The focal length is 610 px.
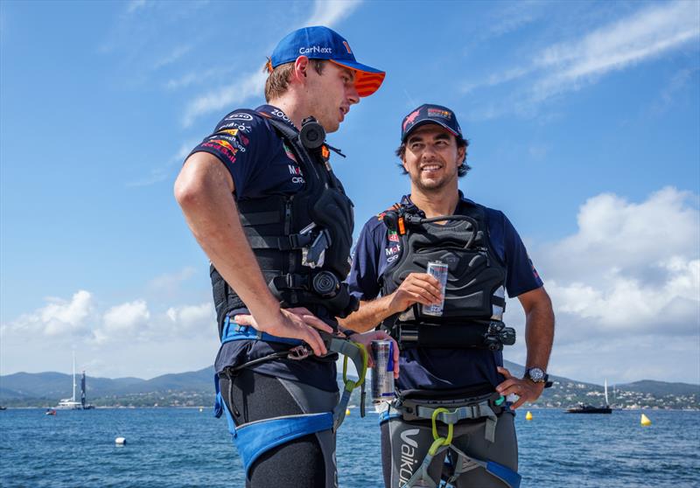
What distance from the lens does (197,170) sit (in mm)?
2188

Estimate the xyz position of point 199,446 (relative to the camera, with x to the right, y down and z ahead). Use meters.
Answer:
(-14.07, 18.88, 56.69)

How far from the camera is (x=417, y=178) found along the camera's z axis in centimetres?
430

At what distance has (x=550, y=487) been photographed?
26.8m

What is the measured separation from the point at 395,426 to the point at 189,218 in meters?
2.27

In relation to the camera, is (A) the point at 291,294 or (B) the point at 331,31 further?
(B) the point at 331,31

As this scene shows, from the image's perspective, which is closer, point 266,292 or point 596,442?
point 266,292

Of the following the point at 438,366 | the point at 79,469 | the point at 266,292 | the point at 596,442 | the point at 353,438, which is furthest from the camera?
the point at 353,438

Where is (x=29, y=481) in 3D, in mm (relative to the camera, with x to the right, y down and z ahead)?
(-17222, 12758, 32656)

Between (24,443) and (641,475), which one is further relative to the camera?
(24,443)

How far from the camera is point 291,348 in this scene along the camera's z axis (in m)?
2.46

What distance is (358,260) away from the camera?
14.3 ft

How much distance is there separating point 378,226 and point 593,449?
166 ft

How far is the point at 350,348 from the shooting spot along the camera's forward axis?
105 inches

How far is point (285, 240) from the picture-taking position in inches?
98.3

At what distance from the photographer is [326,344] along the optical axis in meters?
2.53

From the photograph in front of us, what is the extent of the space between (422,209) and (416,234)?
288mm

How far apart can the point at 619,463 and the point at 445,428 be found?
3855 centimetres

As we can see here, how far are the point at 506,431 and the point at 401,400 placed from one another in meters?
0.71

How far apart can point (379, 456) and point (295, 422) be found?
42.3 m

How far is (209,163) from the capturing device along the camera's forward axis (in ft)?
7.29

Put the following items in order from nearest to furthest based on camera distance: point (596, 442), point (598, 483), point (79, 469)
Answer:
point (598, 483)
point (79, 469)
point (596, 442)

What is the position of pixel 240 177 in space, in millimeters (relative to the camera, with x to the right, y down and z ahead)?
(-420, -252, 2324)
